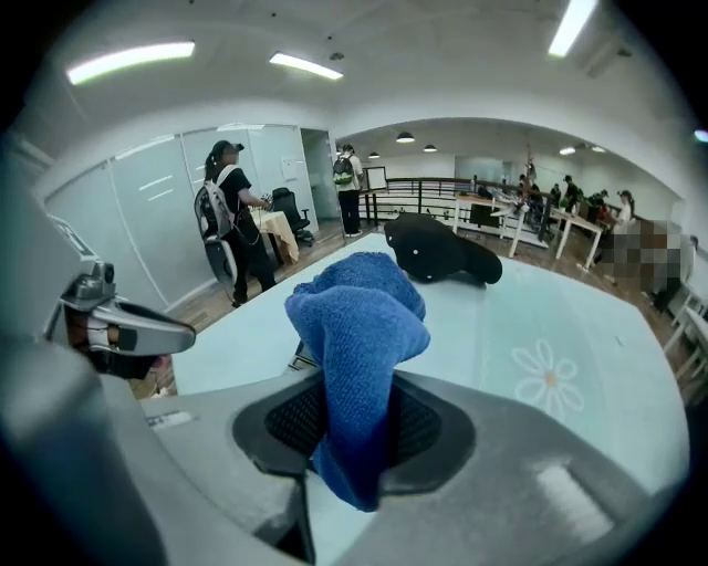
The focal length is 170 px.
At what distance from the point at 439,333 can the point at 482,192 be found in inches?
99.27

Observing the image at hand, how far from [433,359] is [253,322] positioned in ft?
1.14

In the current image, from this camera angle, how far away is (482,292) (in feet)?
1.08

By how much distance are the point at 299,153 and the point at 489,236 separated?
13.062 feet

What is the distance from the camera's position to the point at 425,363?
220 mm

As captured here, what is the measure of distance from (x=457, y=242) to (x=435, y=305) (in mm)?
131

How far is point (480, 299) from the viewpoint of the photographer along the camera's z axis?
0.31 metres

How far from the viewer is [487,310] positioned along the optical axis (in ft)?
0.93

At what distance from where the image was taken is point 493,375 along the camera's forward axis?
0.589ft

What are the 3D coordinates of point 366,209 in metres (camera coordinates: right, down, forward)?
(0.263, -1.757, 3.755)

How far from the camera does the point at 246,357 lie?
24.8cm

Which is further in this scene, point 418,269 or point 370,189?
point 370,189

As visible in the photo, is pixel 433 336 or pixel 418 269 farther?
pixel 418 269

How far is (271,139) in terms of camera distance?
2172mm

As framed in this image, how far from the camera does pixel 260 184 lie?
2.36 m

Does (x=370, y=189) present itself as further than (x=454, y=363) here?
Yes

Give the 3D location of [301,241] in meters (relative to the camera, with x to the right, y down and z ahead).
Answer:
(-1.076, -0.832, 3.168)
